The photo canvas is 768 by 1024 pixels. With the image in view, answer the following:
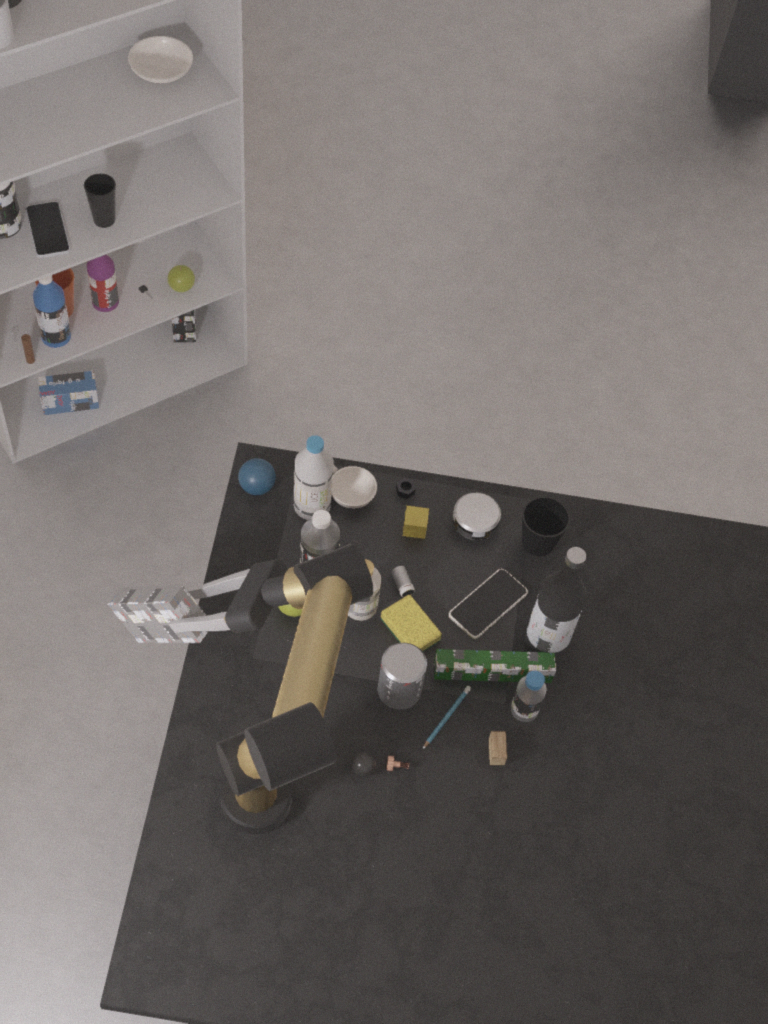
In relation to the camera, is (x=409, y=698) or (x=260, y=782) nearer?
(x=260, y=782)

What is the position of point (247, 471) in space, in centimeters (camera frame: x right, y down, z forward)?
(-24.5, -7.3, 259.9)

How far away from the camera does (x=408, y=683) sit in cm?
234.8

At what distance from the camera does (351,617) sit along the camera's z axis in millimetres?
2523

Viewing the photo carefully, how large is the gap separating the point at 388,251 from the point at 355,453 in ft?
2.250

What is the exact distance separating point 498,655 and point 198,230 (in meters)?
1.607

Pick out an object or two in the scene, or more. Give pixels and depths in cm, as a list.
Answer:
- sponge (411,624): 249.4 cm

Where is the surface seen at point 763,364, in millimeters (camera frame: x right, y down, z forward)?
(1013, -394, 3871)

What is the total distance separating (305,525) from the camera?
8.113ft

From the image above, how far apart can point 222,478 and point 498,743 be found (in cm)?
139.4

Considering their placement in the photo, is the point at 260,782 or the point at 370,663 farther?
the point at 370,663

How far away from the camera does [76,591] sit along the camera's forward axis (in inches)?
132.37

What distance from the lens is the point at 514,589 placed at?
2567 mm

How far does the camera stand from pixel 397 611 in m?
2.506

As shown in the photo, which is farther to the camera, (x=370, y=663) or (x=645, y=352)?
(x=645, y=352)

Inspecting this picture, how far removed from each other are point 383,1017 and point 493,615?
0.709m

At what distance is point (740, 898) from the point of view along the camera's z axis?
7.554 feet

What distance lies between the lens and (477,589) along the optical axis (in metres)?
2.562
